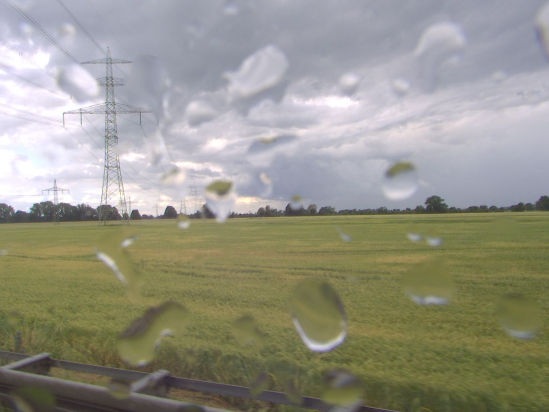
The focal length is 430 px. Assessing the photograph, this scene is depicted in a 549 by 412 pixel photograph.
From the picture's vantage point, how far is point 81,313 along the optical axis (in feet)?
32.8

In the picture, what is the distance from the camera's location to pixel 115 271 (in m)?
20.1

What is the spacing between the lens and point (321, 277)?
726 inches

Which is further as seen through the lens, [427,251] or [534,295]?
[427,251]

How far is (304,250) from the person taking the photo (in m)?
33.3

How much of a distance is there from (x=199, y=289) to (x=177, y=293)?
37.8 inches

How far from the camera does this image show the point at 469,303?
40.4ft

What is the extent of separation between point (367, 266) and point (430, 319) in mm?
10954

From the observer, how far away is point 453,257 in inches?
1034

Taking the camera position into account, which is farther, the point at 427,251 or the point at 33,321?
the point at 427,251

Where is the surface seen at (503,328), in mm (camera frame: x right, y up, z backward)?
(4969, -2599, -9835)

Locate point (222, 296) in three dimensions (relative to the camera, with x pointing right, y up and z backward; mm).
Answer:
(-1614, -2694, -12997)

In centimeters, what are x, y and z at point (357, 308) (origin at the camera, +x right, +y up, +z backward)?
(222, -266, -1176)

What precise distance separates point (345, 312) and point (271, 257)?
16.7 m

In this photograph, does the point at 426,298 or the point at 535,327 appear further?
the point at 426,298

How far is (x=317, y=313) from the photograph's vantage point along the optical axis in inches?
445

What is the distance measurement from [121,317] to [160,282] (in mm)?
5985

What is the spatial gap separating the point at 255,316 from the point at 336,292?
417 centimetres

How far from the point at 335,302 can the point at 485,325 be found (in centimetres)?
379

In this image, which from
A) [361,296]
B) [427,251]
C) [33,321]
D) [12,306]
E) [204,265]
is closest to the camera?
[33,321]

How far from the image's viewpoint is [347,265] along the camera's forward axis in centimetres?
2149

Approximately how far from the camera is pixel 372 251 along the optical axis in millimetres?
31223

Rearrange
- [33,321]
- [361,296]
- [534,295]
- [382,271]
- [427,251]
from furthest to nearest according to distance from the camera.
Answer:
1. [427,251]
2. [382,271]
3. [534,295]
4. [361,296]
5. [33,321]
